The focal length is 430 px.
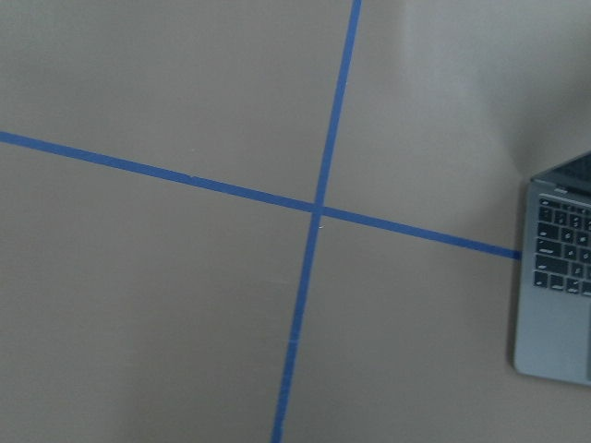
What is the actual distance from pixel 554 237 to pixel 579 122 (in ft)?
0.504

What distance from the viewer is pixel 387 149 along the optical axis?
47.5 cm

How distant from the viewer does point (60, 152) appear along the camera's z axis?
0.423 metres

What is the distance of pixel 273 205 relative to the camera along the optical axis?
447mm

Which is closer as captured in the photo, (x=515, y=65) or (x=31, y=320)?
(x=31, y=320)

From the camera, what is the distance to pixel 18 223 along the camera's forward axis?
40.8 centimetres

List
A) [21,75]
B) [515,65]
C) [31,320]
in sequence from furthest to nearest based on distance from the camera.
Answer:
[515,65], [21,75], [31,320]

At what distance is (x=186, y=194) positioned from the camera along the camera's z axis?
43.5 centimetres

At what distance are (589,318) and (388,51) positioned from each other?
37.4 cm

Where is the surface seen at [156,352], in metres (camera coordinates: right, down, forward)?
(-0.133, 0.123, 0.409)

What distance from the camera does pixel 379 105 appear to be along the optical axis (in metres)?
0.481

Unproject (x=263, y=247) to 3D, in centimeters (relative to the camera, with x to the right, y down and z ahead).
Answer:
(-3.3, 2.5, 43.8)

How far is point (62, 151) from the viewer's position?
1.390ft

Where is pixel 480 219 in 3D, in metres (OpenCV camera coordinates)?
(0.207, -0.005, 0.478)

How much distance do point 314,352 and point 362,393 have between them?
6.4 cm

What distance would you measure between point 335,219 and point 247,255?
100 millimetres

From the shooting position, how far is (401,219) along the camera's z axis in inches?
18.31

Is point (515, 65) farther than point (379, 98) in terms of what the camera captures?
Yes

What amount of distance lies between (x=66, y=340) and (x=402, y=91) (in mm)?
432

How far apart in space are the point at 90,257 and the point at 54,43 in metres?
0.224

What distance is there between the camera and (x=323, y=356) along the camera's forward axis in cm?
43.1

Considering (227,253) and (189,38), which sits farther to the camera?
(189,38)

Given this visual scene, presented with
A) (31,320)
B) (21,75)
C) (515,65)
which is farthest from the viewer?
(515,65)
